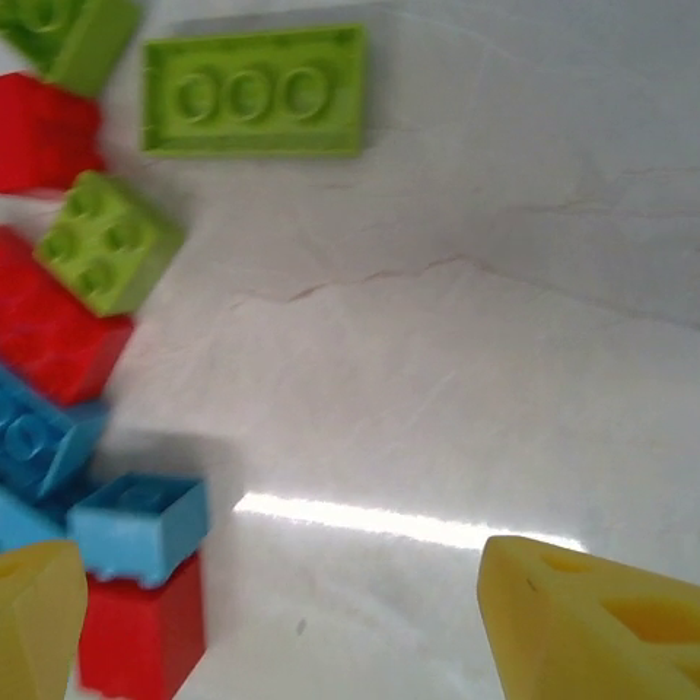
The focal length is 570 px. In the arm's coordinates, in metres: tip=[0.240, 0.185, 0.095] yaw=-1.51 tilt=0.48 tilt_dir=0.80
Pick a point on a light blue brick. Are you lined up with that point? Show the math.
Light blue brick: at (139, 528)
Going straight down, the gripper lands at: (370, 438)
Gap right in the picture ~ -0.062 m
Gap up in the picture ~ -0.023 m
Picture right, in the arm's axes = (cos(yaw), sin(yaw)) = (cos(-1.51), sin(-1.51)) = (0.061, -0.998)
Picture up, in the arm's axes = (-sin(yaw), cos(yaw)) = (0.998, 0.061)
Move = gap right * picture right + gap up * picture up = -0.062 * (0.061, -0.998) + (-0.023) * (0.998, 0.061) = (-0.027, 0.060) m
Goal = tip + move = (0.240, 0.185) + (-0.027, 0.060) = (0.213, 0.245) m
Length of the move = sqrt((-0.027)**2 + 0.060**2) = 0.066 m
Lined up (within 0.02 m)? 0.066 >= 0.02, so no
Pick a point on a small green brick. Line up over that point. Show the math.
Small green brick: at (110, 242)
Going straight down, the gripper lands at: (370, 438)
Gap right in the picture ~ -0.072 m
Gap up in the picture ~ 0.059 m
Picture right, in the arm's axes = (cos(yaw), sin(yaw)) = (cos(-1.51), sin(-1.51)) = (0.061, -0.998)
Picture up, in the arm's axes = (-sin(yaw), cos(yaw)) = (0.998, 0.061)
Move = gap right * picture right + gap up * picture up = -0.072 * (0.061, -0.998) + 0.059 * (0.998, 0.061) = (0.054, 0.075) m
Goal = tip + move = (0.240, 0.185) + (0.054, 0.075) = (0.294, 0.260) m
Length of the move = sqrt(0.054**2 + 0.075**2) = 0.092 m
Lined up to begin with (within 0.02 m)? 0.092 >= 0.02, so no
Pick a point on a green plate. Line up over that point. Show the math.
Green plate: at (255, 91)
Going straight down, the gripper lands at: (370, 438)
Gap right in the picture ~ -0.029 m
Gap up in the picture ~ 0.099 m
Picture right, in the arm's axes = (cos(yaw), sin(yaw)) = (cos(-1.51), sin(-1.51)) = (0.061, -0.998)
Picture up, in the arm's axes = (-sin(yaw), cos(yaw)) = (0.998, 0.061)
Move = gap right * picture right + gap up * picture up = -0.029 * (0.061, -0.998) + 0.099 * (0.998, 0.061) = (0.097, 0.035) m
Goal = tip + move = (0.240, 0.185) + (0.097, 0.035) = (0.337, 0.220) m
Length of the move = sqrt(0.097**2 + 0.035**2) = 0.103 m
Lined up to begin with (within 0.02 m)? 0.103 >= 0.02, so no
